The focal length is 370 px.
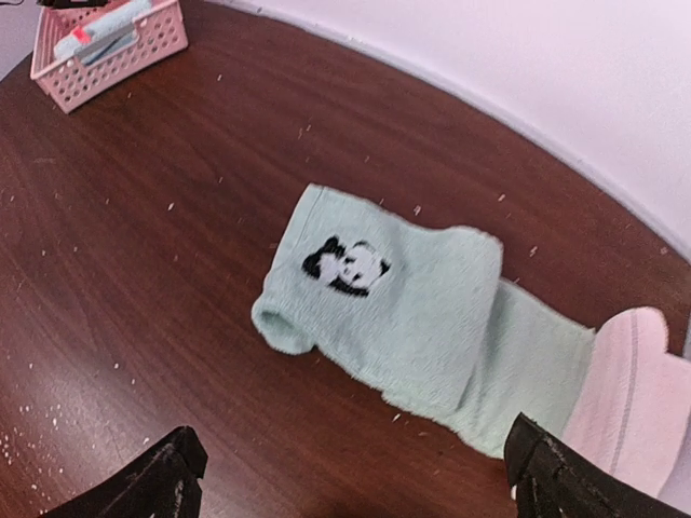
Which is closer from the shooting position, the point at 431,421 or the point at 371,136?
the point at 431,421

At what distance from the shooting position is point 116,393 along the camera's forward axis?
243 millimetres

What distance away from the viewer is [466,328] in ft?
0.77

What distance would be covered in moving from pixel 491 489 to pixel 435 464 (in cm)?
5.2

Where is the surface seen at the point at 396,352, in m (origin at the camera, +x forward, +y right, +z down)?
(0.242, 0.031, 0.065)

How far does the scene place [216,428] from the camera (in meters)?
0.24

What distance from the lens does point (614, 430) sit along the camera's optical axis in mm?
173

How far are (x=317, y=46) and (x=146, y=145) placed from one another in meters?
0.24

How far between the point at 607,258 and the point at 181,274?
39.6 centimetres

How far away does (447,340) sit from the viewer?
0.766 feet

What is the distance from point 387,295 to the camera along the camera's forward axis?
0.866 ft

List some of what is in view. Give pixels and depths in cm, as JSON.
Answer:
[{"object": "basket", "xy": [108, 64], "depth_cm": 35.1}, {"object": "pink towel", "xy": [637, 403], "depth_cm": 17.6}, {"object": "sage green towel", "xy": [403, 313], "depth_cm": 26.2}]

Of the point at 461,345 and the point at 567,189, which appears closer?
the point at 461,345

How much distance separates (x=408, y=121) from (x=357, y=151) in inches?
2.67

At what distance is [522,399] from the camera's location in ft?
0.80

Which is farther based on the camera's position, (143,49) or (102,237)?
(143,49)

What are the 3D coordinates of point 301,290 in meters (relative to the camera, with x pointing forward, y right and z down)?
(0.239, -0.032, 0.022)

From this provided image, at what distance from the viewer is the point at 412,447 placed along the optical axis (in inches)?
9.44
